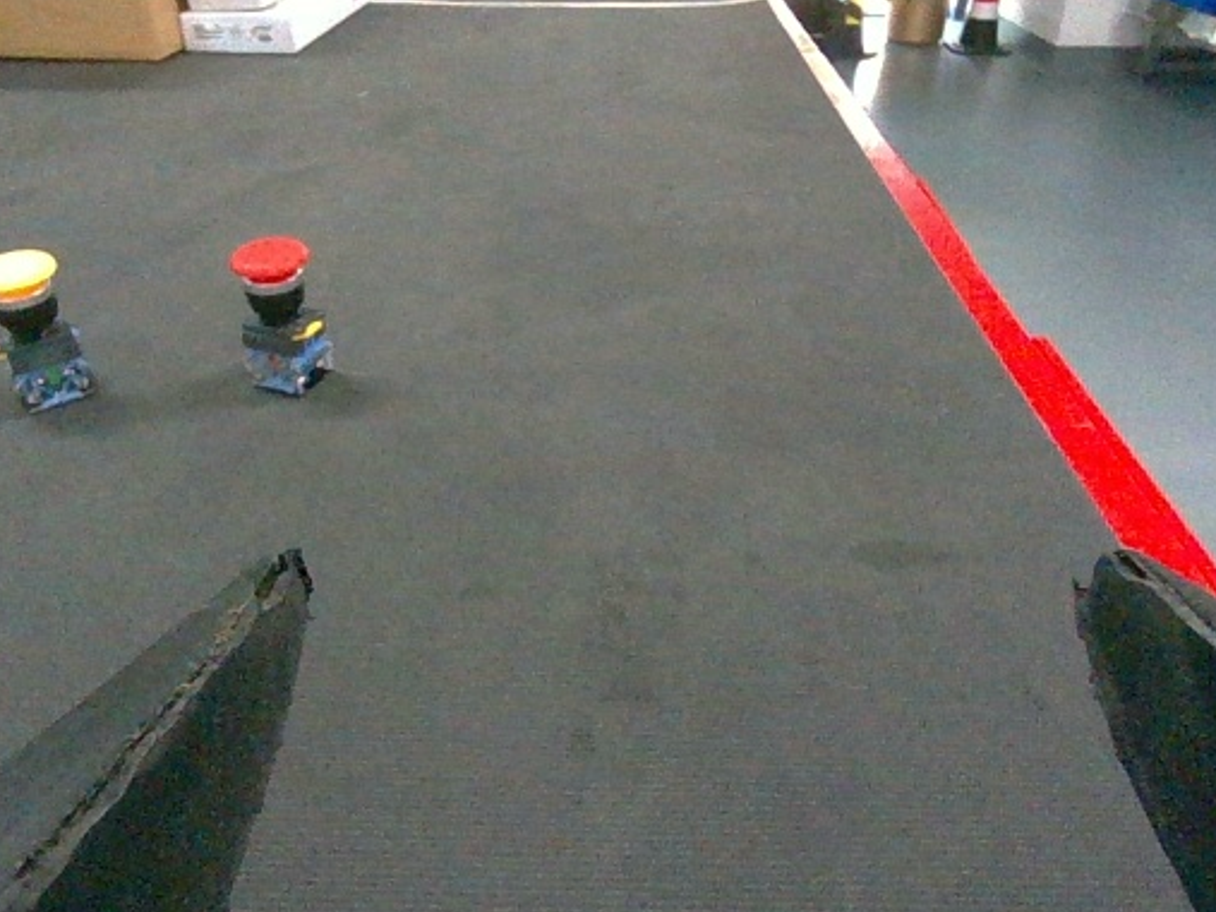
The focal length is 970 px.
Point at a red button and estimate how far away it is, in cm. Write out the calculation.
Pixel: (274, 258)
Edge pixels: (231, 261), (308, 261)
Size in the image = 308 - 231 = 77 px
True size ~ 3.8 cm
Depth = focal length * true size / size in the image = 970 * 3.8 / 77 = 47.9 cm
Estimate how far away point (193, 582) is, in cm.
39.8
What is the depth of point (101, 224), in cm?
72.3
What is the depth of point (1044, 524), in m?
0.435
